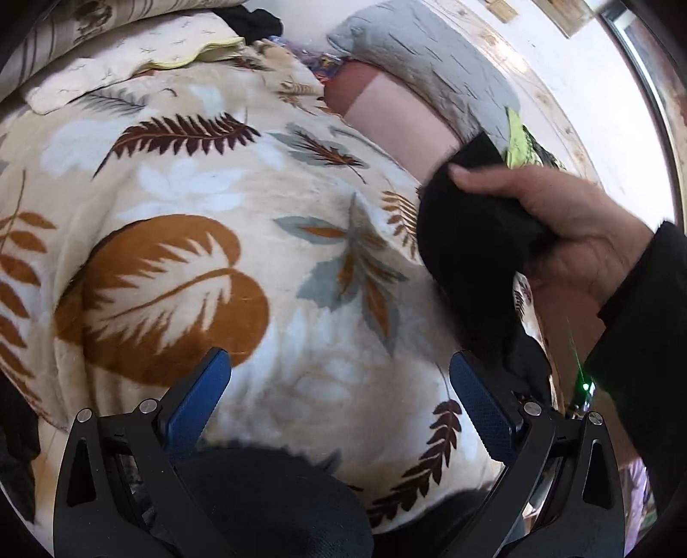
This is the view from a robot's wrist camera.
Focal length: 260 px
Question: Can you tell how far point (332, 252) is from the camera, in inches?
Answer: 9.2

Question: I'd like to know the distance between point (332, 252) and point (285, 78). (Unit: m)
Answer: 0.474

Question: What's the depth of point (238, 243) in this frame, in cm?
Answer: 18.0

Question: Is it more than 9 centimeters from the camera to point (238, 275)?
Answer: yes

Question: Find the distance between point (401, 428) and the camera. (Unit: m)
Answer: 0.184

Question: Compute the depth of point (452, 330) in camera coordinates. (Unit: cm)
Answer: 29.4

